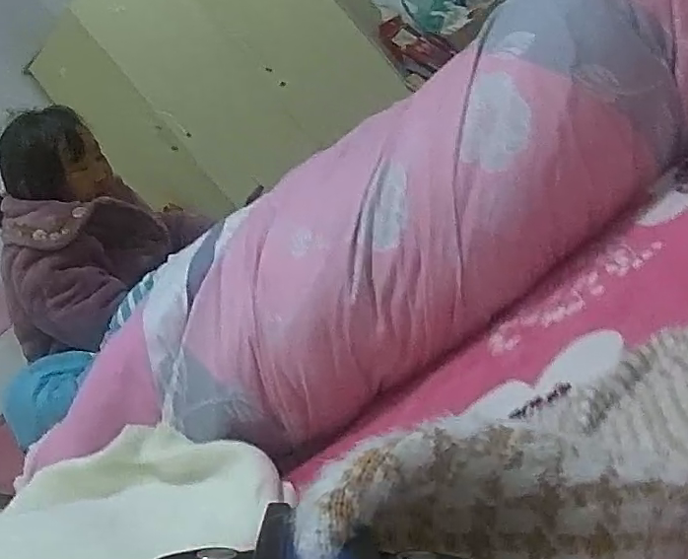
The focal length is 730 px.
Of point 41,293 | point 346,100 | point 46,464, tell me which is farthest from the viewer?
point 346,100

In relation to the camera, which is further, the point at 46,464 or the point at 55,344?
the point at 55,344

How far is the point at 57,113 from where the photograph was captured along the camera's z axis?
1.291 meters

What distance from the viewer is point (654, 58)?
0.768m

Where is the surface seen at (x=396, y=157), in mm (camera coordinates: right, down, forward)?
(62, -143, 855)

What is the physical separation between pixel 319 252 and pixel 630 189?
36.7 cm

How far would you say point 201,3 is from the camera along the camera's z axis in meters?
2.405

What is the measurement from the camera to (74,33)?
2.513 meters

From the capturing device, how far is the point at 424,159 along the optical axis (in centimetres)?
82.6

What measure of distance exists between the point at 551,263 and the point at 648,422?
384 millimetres

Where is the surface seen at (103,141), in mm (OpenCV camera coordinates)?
(-888, -529, 2627)

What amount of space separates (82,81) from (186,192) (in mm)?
596

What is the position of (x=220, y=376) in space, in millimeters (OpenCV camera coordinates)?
(-144, 112, 849)

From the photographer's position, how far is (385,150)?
882mm

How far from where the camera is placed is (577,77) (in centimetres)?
76.3

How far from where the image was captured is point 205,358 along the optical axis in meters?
0.862

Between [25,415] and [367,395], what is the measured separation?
1.993ft

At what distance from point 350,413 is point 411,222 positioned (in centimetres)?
23.4

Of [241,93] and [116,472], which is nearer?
[116,472]

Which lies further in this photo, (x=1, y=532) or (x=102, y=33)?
(x=102, y=33)

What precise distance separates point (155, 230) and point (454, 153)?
0.713 metres

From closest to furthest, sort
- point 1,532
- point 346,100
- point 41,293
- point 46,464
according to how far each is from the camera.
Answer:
1. point 1,532
2. point 46,464
3. point 41,293
4. point 346,100

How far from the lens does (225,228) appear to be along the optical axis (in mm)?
998
